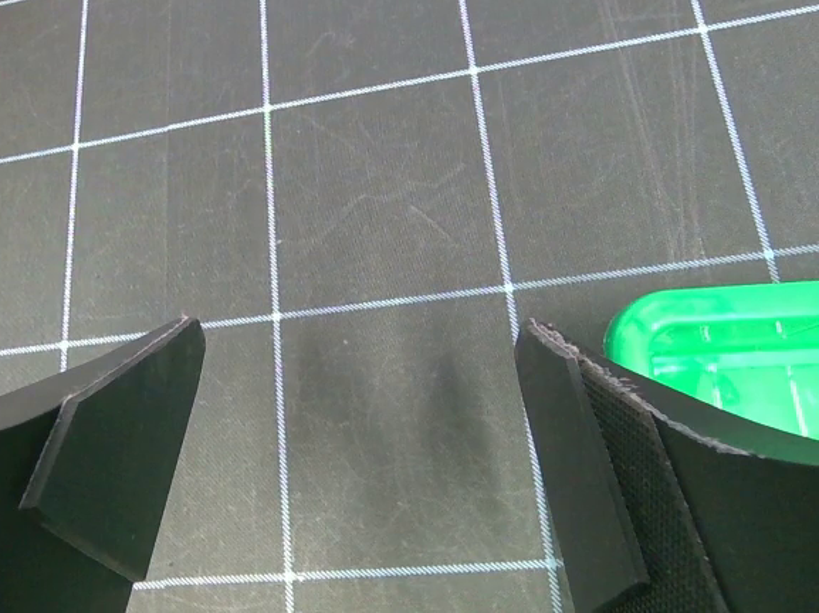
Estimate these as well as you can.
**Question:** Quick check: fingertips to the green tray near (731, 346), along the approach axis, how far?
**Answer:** About 2.9 centimetres along the axis.

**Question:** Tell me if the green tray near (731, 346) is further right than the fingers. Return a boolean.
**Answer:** true

